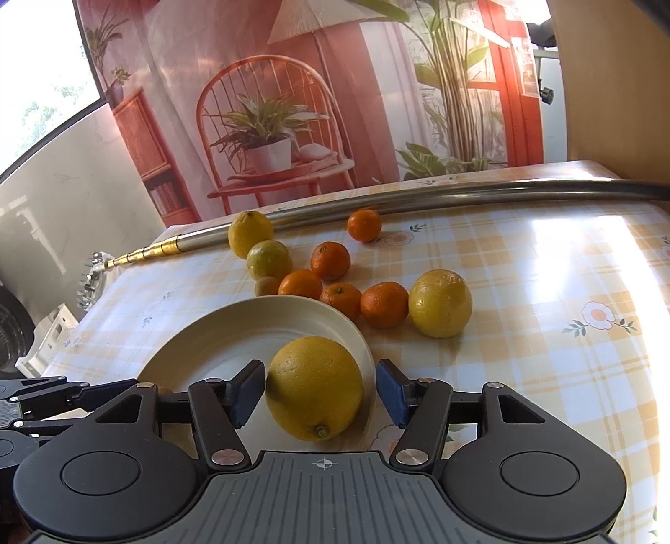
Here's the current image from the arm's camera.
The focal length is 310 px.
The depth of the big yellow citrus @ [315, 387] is 11.9 centimetres.
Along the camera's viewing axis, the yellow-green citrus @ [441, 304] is 19.0 centimetres out.
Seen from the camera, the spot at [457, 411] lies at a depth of 8.6 centimetres.
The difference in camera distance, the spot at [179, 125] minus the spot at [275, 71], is 14.6 centimetres.
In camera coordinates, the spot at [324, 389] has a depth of 11.9 centimetres.
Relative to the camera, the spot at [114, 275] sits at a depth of 58.6 centimetres.
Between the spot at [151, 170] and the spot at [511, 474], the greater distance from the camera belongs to the spot at [151, 170].
